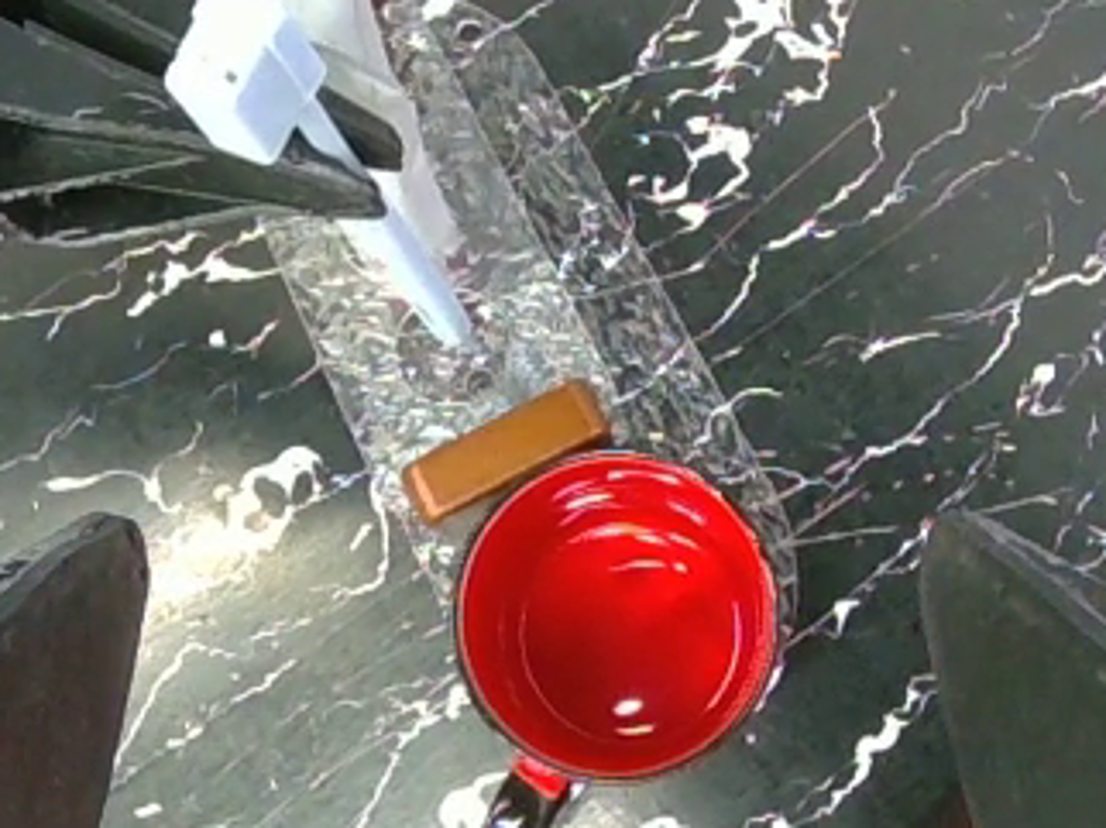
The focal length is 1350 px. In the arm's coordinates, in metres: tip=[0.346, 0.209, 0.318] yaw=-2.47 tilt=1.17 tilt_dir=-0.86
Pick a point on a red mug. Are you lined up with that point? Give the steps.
Red mug: at (619, 596)
Where the gripper would land if lowered straight down: (634, 705)
Error right in the image ≈ -0.004 m
Error up in the image ≈ 0.031 m
Image right, in the arm's axes = (cos(yaw), sin(yaw)) = (cos(-2.47), sin(-2.47)) = (-0.783, -0.622)
Image up, in the arm's axes = (-sin(yaw), cos(yaw)) = (0.622, -0.783)
Move = error right × image right + error up × image up = -0.004 × (-0.783, -0.622) + 0.031 × (0.622, -0.783) = (0.022, -0.022) m
New position = tip + move = (0.346, 0.209) + (0.022, -0.022) = (0.368, 0.187) m
Length of the move = √(0.022² + (-0.022)²) = 0.031 m
Lined up (within 0.02 m)? 0.031 ≥ 0.02, so no
